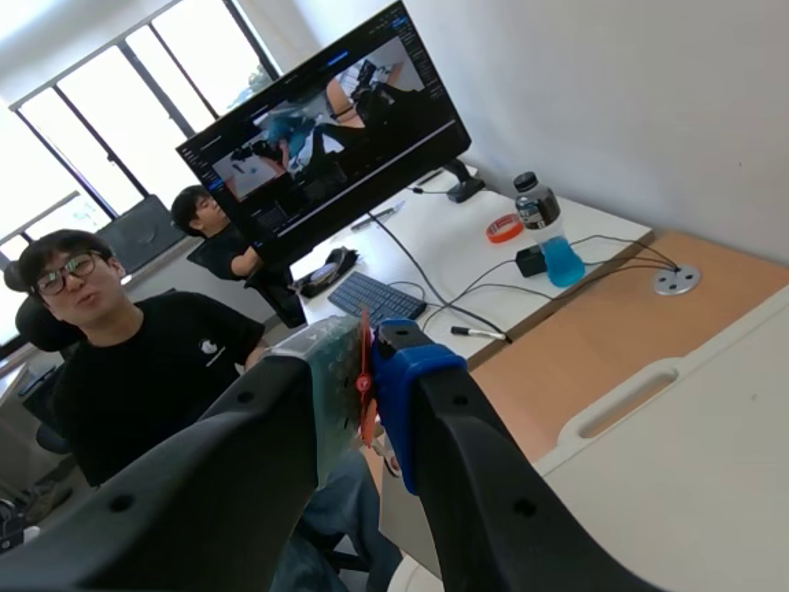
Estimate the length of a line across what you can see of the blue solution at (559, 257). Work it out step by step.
Actual size ~ 9.5 cm
Endpoints: (550, 239), (572, 283)
Size in pixels = sqrt((572 - 550)**2 + (283 - 239)**2) = 49 px
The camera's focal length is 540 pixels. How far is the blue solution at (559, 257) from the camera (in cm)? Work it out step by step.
Depth = focal length * actual size / size in pixels = 540 * 9.5 / 49 = 104.7 cm
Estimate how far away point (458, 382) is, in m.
0.099
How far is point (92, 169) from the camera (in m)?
3.028
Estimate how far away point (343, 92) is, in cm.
123.2
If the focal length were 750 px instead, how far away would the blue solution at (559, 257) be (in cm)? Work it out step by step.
Depth = focal length * actual size / size in pixels = 750 * 9.5 / 49 = 145.4 cm
